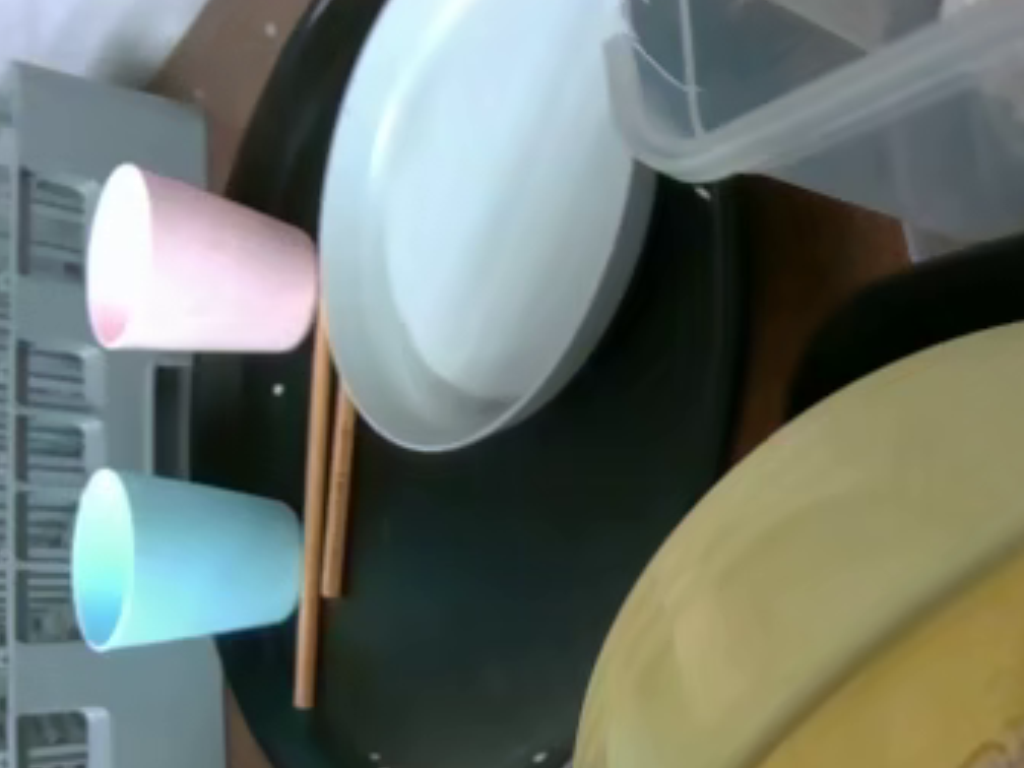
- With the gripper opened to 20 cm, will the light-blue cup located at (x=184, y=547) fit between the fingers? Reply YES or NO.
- YES
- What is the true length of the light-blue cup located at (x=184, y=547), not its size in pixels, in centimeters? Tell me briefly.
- The real-world length of the light-blue cup located at (x=184, y=547) comes to approximately 10.5 cm.
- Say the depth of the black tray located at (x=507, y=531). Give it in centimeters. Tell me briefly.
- From the viewpoint of this photo, the black tray located at (x=507, y=531) is 35.3 cm away.
